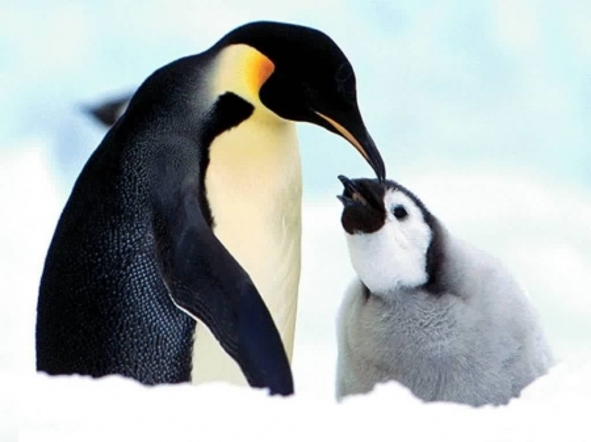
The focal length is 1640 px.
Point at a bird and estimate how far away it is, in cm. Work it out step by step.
Position in the image: (196, 218)
Edges: (104, 375), (304, 26)
Size in pixels = sqrt((304 - 104)**2 + (375 - 26)**2) = 402 px
True size ~ 53.9 cm
Depth = focal length * true size / size in pixels = 1640 * 53.9 / 402 = 219.9 cm
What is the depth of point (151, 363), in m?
2.183
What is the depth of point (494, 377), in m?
2.300
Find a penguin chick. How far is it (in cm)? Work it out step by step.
Position in the image: (428, 307)
Edges: (339, 197), (510, 399)
Size in pixels = sqrt((510 - 339)**2 + (399 - 197)**2) = 265 px
True size ~ 37.5 cm
Depth = focal length * true size / size in pixels = 1640 * 37.5 / 265 = 232.1 cm
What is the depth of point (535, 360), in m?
2.316
